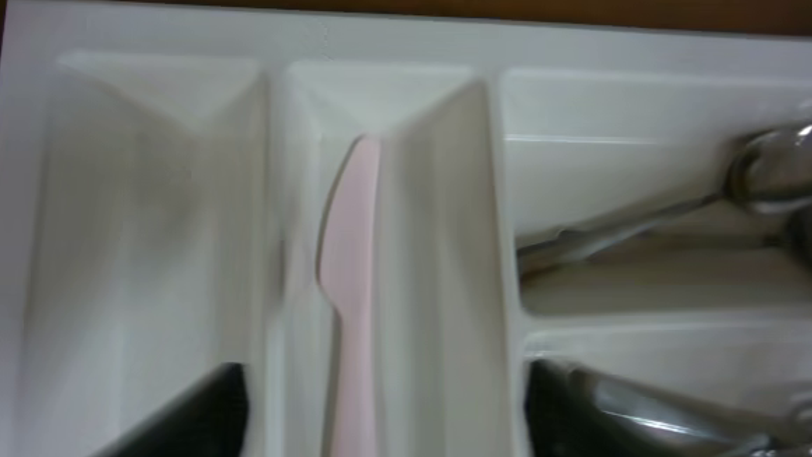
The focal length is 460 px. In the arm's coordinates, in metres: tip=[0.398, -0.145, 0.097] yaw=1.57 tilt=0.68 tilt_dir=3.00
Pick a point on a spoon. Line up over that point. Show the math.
Spoon: pixel (781, 168)
Going straight down, the gripper lands at: (359, 353)
Offset right in the picture: about 0.203 m
Offset up in the picture: about 0.089 m
Picture right, in the arm's axes = (cos(yaw), sin(yaw)) = (cos(1.57), sin(1.57)) = (0.001, 1.000)
Picture up, in the arm's axes = (-sin(yaw), cos(yaw)) = (-1.000, 0.001)
Move = offset right * picture right + offset up * picture up = 0.203 * (0.001, 1.000) + 0.089 * (-1.000, 0.001) = (-0.089, 0.203) m
New position = tip + move = (0.398, -0.145) + (-0.089, 0.203) = (0.309, 0.058) m
Length of the move = sqrt((-0.089)^2 + 0.203^2) = 0.222 m
Lined up before moving (within 0.02 m)? 0.222 >= 0.02, so no
